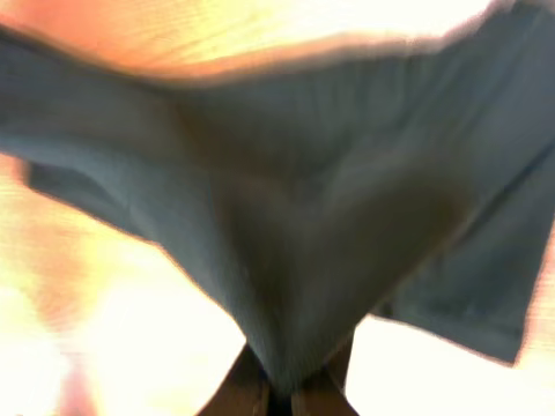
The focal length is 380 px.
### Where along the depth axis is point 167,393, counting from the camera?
around 0.425 m

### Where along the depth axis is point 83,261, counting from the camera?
around 0.451 m

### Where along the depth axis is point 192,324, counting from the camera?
around 0.395 m

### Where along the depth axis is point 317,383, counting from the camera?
around 0.062 m

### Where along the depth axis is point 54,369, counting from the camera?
around 0.505 m

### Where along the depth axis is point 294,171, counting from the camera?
around 0.320 m

